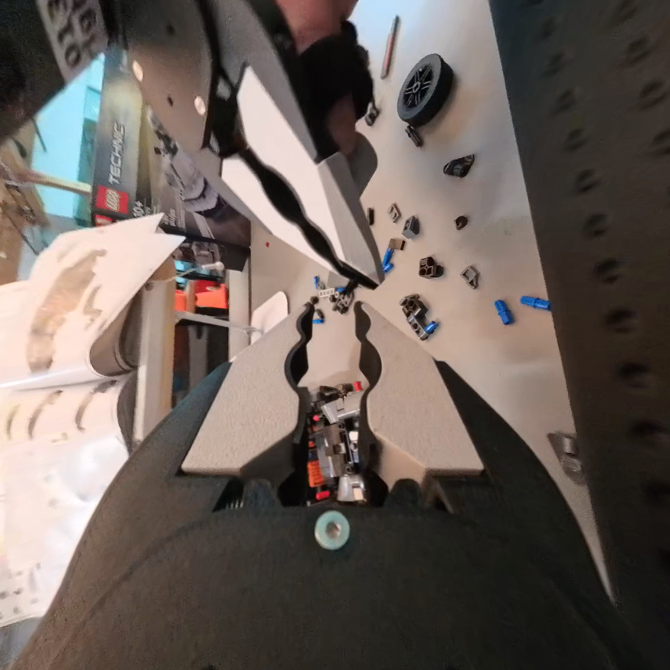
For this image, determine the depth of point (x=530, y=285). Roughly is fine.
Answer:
16 cm
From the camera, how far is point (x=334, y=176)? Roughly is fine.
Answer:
12 cm
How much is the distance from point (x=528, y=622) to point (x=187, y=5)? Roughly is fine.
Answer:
18 cm
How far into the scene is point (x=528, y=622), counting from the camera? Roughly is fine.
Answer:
4 cm
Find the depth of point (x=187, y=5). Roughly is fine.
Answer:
10 cm
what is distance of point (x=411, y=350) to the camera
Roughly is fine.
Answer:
10 cm
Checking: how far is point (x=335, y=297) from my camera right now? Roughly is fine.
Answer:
32 cm
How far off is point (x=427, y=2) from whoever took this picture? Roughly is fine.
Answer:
23 cm
